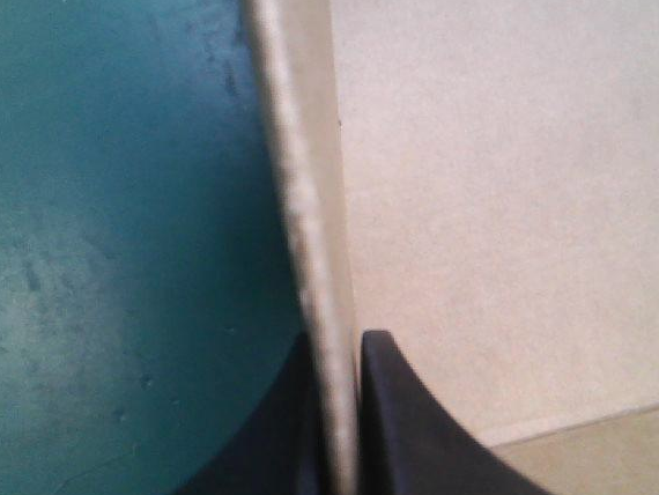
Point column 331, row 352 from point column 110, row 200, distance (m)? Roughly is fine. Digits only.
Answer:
0.10
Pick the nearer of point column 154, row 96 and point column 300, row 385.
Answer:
point column 300, row 385
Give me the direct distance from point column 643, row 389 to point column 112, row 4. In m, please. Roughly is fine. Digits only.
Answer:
0.21
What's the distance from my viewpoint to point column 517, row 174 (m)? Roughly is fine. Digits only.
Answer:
0.18
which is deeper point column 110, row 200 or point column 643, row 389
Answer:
point column 643, row 389
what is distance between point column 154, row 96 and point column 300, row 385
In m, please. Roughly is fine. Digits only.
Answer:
0.11
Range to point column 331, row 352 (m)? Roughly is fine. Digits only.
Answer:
0.10
